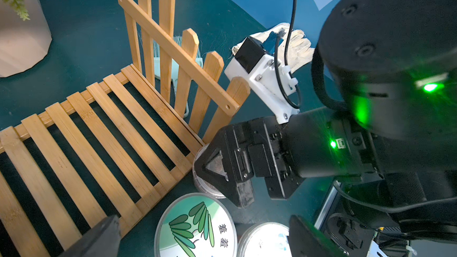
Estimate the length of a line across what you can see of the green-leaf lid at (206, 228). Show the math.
Real span: about 8.0 cm
Edge pixels: (156, 228), (235, 228)
Apparent span = 235 - 156 = 79 px
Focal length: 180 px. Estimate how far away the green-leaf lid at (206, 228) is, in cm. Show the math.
Distance from the camera = focal length * real span / apparent span = 180 * 8.0 / 79 = 18.2 cm
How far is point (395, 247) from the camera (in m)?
0.285
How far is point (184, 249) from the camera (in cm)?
16.9
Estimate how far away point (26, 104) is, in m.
0.275
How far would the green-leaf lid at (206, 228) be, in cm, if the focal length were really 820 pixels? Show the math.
Distance from the camera = focal length * real span / apparent span = 820 * 8.0 / 79 = 83.0 cm
